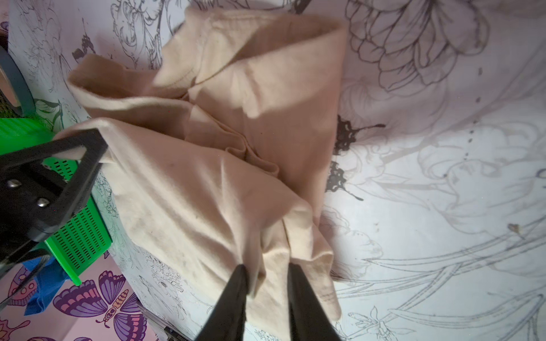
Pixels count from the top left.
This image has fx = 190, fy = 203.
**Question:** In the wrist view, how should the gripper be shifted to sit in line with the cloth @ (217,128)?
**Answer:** 38 mm to the left / 50 mm up

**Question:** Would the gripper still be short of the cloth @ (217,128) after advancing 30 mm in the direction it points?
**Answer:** yes

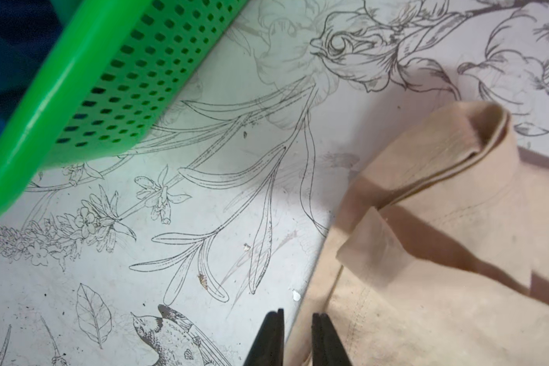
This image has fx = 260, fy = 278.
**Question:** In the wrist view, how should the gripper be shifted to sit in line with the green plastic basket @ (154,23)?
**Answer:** 62 mm to the left / 93 mm up

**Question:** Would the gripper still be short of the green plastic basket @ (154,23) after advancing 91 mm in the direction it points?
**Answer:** no

